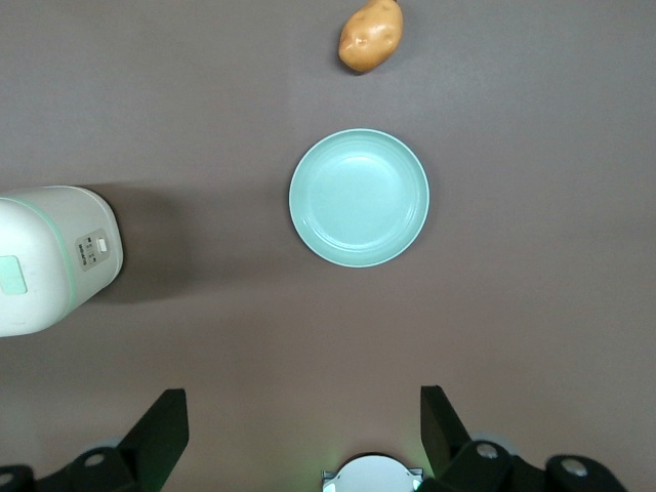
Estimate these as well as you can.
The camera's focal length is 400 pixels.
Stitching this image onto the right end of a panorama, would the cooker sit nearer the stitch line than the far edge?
Yes
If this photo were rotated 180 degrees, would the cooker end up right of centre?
Yes
